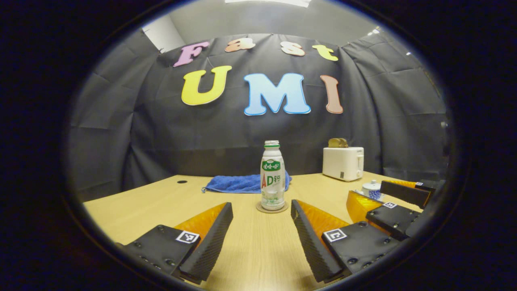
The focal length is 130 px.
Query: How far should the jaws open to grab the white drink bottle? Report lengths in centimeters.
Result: 6.3 centimeters
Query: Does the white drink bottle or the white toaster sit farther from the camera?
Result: the white toaster
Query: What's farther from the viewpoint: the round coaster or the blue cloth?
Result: the blue cloth
